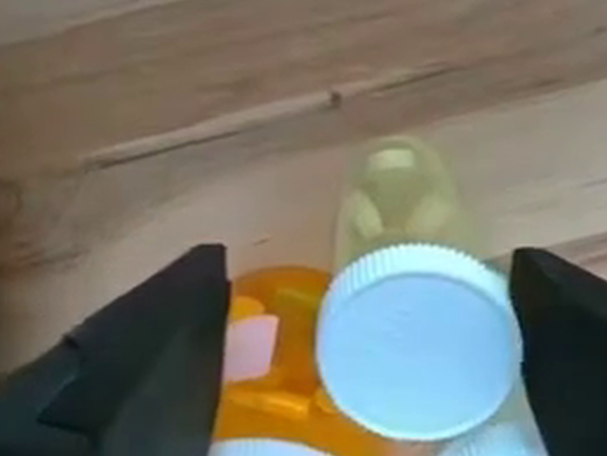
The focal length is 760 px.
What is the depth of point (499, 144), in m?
0.153
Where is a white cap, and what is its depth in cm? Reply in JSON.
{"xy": [419, 342], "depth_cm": 9.6}
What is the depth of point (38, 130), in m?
0.155
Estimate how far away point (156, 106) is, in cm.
15.3
